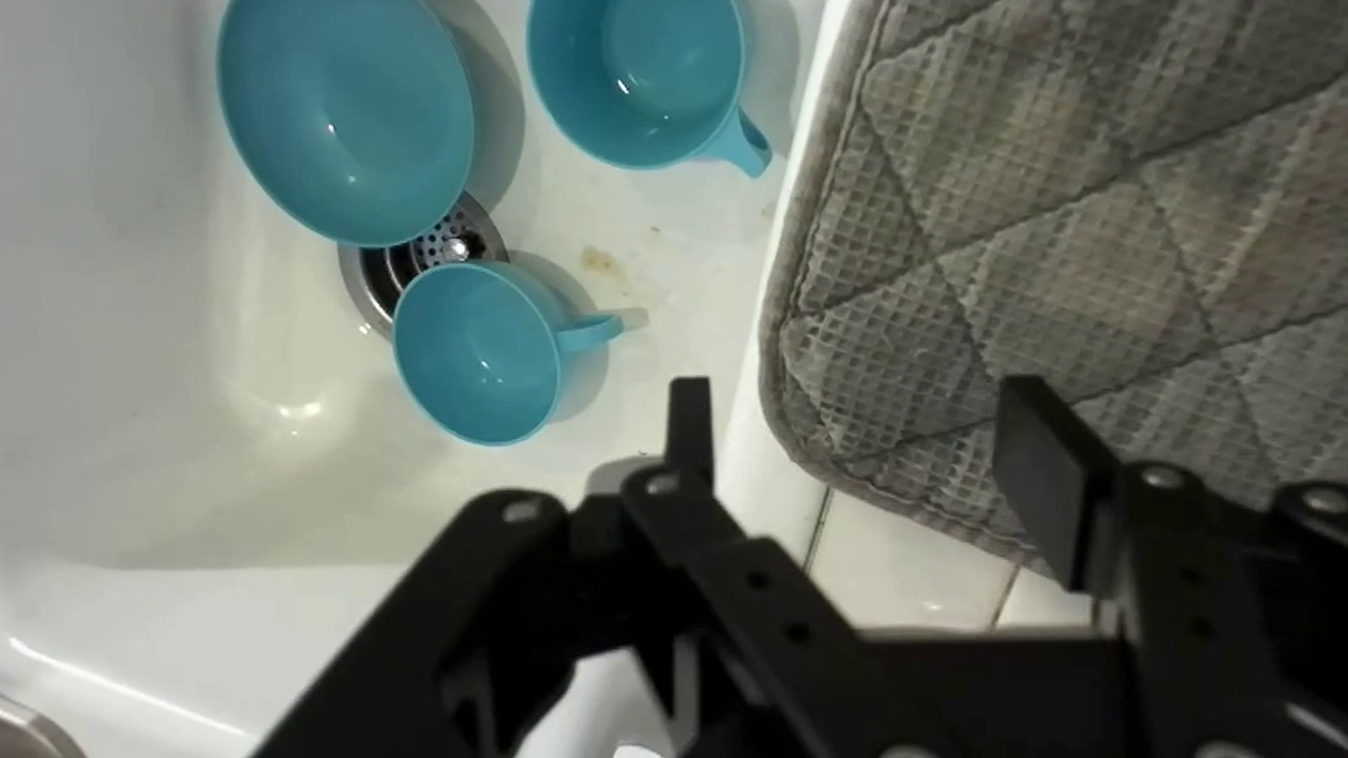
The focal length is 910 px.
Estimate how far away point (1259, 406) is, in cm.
20.9
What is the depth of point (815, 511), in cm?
26.7
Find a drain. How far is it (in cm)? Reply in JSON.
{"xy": [379, 271], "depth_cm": 51.8}
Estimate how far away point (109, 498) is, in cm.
49.0
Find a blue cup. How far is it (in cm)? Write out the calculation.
Position in the image: (632, 30)
Edge pixels: (530, 73), (742, 26)
Size in pixels = sqrt((742 - 530)^2 + (73 - 26)^2) = 217 px
Physical size ≈ 9.4 cm
Distance = focal length * physical size / size in pixels = 910 * 9.4 / 217 = 39.4 cm
